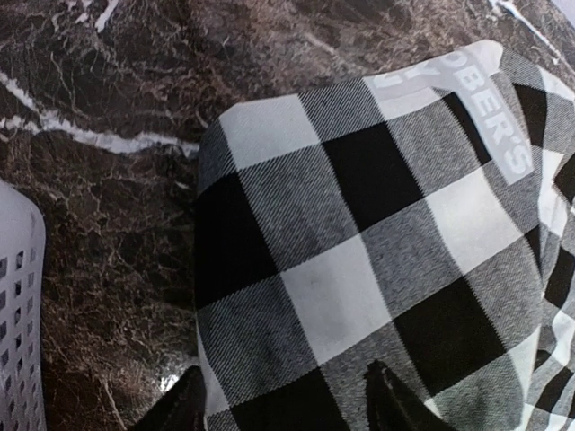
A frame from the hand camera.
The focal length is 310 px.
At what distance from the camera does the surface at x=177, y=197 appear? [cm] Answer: 12.1 cm
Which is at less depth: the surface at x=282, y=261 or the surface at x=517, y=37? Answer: The surface at x=282, y=261
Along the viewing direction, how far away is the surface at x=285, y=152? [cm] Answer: 11.1 cm
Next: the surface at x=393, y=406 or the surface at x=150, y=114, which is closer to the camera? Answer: The surface at x=393, y=406
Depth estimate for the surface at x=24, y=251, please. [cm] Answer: 8.2 cm
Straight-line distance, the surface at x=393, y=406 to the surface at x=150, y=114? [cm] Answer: 13.7 cm
